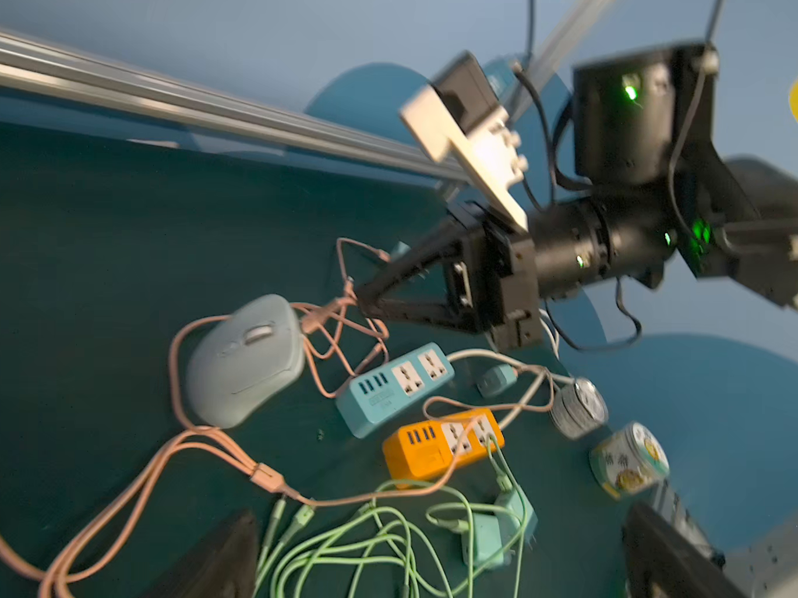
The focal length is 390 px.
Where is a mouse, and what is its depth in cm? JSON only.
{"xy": [247, 359], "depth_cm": 24.9}
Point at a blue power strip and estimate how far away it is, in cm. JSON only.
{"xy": [387, 388], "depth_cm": 40.7}
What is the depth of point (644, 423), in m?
0.741
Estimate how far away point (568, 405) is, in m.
0.606
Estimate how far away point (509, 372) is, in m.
0.552
